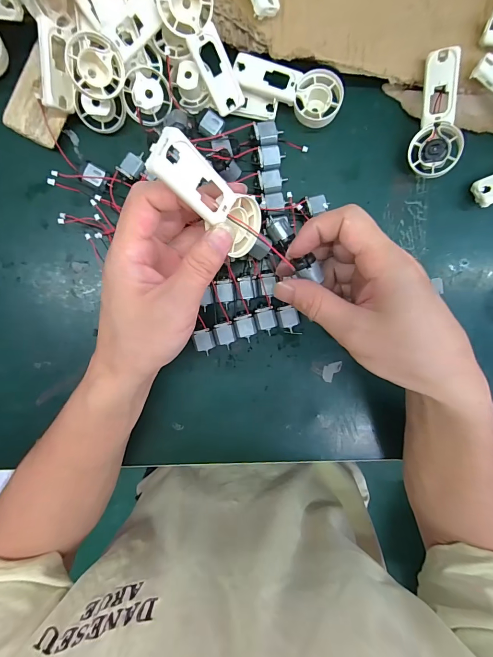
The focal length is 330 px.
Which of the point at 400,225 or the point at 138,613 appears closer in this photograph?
the point at 138,613

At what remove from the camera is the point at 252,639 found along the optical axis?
0.631 ft

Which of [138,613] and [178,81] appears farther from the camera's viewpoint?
[178,81]

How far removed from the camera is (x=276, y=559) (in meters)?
0.26

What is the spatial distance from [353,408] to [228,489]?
16.0 cm

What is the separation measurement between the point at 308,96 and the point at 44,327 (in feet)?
1.02

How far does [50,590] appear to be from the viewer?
25.0cm

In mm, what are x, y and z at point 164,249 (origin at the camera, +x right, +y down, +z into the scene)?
(-55, -53, 223)

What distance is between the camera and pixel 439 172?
0.28 metres

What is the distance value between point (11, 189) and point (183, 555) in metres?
0.34

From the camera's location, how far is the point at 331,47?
0.27 meters

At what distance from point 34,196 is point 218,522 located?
33.9 centimetres

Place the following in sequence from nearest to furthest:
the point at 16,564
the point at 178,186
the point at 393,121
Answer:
the point at 178,186
the point at 16,564
the point at 393,121

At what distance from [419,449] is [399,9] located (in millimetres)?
353

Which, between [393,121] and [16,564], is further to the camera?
[393,121]

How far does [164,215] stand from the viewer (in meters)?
0.22

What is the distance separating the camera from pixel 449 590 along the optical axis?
0.26 m

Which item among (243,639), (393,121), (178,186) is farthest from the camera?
(393,121)

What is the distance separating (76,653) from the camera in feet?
0.63

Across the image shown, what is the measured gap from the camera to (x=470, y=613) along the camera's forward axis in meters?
0.24

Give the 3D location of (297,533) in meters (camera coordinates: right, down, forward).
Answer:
(0.046, 0.184, 0.298)

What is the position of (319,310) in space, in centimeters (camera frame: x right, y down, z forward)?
(4.6, -1.2, 20.8)

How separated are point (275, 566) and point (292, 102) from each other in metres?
0.37
